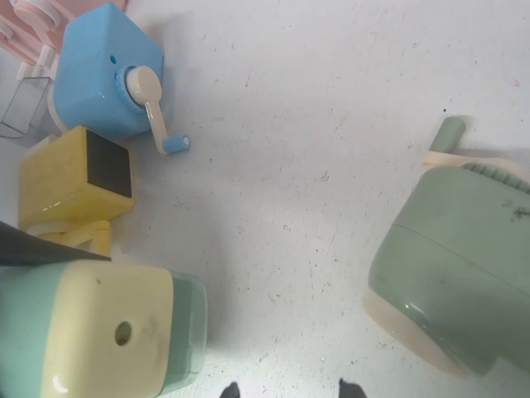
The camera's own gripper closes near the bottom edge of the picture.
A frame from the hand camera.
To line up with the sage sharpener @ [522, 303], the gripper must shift right.
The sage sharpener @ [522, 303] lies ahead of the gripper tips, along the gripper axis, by 1 inch.
